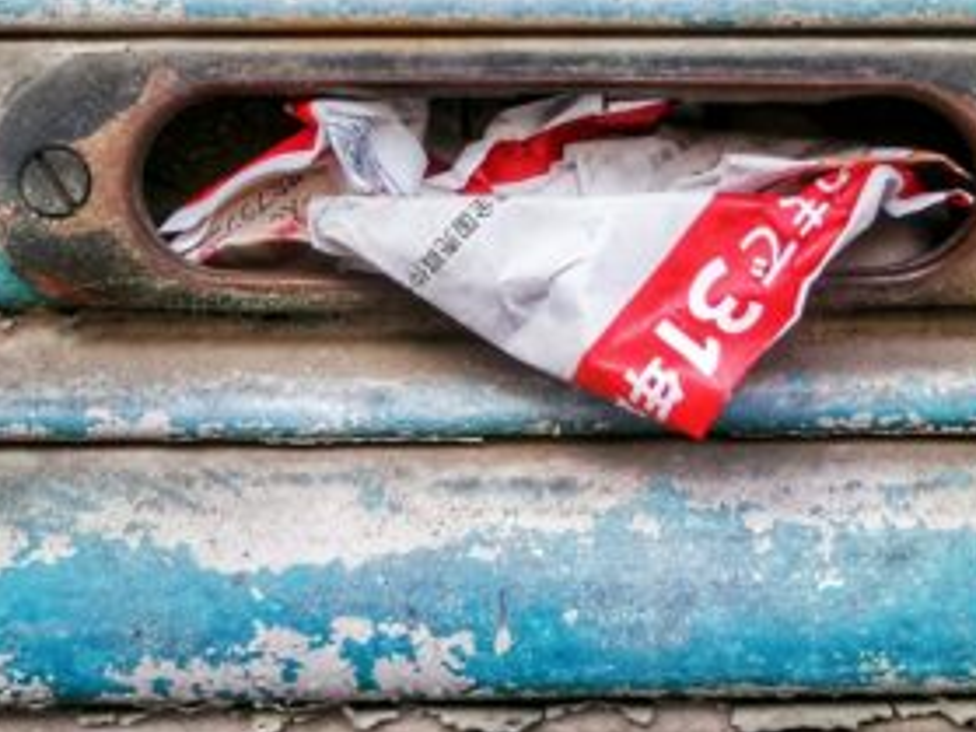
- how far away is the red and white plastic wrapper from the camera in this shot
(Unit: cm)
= 35.3
